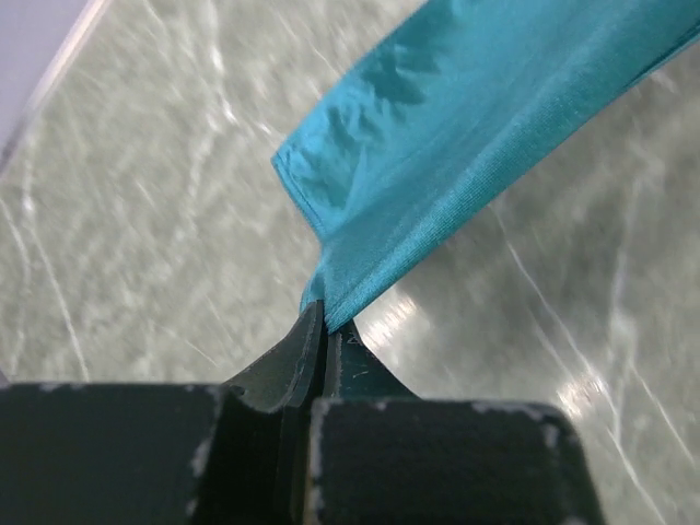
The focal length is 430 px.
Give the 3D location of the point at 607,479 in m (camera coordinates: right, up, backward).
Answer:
(0.148, -0.122, -0.242)

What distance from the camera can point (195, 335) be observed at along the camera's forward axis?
32.9cm

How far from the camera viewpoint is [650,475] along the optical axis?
0.23 meters

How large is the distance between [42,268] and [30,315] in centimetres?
4.5

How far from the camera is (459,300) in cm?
26.7

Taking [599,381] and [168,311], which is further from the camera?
[168,311]

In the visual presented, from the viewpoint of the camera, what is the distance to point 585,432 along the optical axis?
9.65 inches

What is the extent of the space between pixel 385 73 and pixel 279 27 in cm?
9.1

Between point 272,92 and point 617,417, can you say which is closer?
point 617,417

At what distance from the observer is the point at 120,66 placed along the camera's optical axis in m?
0.35

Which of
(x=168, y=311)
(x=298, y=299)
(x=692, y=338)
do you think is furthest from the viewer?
(x=168, y=311)

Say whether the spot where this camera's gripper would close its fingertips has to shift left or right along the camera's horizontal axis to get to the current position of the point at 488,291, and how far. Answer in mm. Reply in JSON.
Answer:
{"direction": "right", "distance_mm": 92}

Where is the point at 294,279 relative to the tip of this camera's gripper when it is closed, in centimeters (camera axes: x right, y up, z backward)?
(-3.2, 0.8, -15.3)

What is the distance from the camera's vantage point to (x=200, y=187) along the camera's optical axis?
0.33 metres

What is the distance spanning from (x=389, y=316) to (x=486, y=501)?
0.831 feet

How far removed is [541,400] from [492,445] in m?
0.25

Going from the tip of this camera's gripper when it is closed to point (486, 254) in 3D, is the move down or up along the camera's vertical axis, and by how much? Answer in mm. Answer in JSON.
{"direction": "up", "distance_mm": 24}

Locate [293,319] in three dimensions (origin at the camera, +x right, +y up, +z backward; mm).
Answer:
(-39, -39, -303)

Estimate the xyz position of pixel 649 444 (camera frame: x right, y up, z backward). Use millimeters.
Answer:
(167, -100, -235)

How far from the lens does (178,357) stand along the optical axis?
0.33m

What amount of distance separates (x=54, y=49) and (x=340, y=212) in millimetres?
309

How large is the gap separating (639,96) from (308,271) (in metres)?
0.22

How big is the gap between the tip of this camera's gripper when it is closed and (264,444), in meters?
0.10

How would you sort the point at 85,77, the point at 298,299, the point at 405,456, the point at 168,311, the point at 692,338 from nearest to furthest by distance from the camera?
the point at 405,456 < the point at 692,338 < the point at 298,299 < the point at 168,311 < the point at 85,77

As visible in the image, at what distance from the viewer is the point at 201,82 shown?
326mm

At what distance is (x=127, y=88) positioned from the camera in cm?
34.8

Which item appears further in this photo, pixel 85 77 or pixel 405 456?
pixel 85 77
